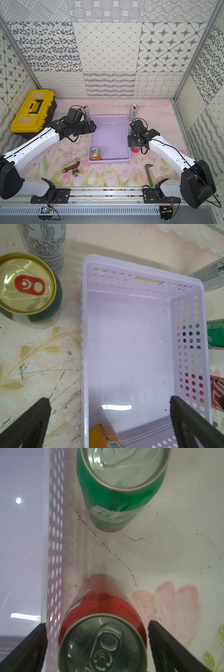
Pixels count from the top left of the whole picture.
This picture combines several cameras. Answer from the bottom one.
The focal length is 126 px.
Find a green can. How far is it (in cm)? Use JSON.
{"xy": [117, 496], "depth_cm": 8.0}
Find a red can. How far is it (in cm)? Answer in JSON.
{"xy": [103, 603], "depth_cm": 8.8}
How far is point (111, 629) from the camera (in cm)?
7.8
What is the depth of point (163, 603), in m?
0.190
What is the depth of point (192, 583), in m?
0.189
